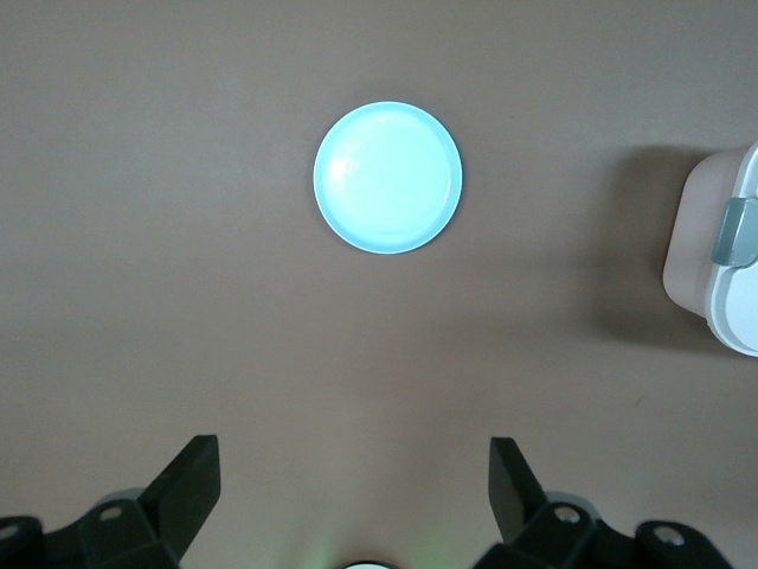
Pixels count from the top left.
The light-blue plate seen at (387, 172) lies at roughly 22.8 inches from the camera.
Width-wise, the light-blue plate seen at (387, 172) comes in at 7.2 inches.
